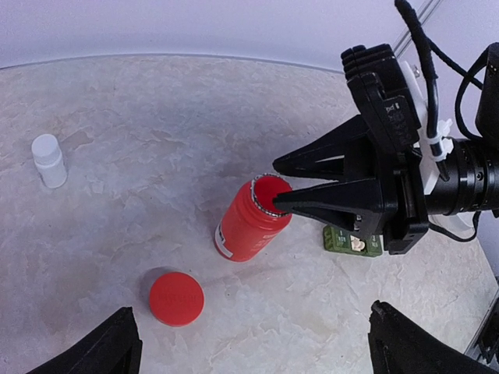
Prompt: Suppose someone at the camera is told the small white bottle seen at <47, 155> is leftward of the red cap seen at <175, 296>. Were they told the truth?
A: yes
B: no
Response: A: yes

Prompt: Suppose the red cap seen at <175, 296> was accidentally set down in the small white bottle seen at <47, 155>'s spot. To return it, should it go right or left in this view?
A: right
B: left
Response: A: right

Prompt: Trimming the image from the bottom edge upward, which of the red bottle seen at <252, 222> or the red cap seen at <175, 296> stays visible longer?
A: the red bottle
B: the red cap
Response: A: the red bottle

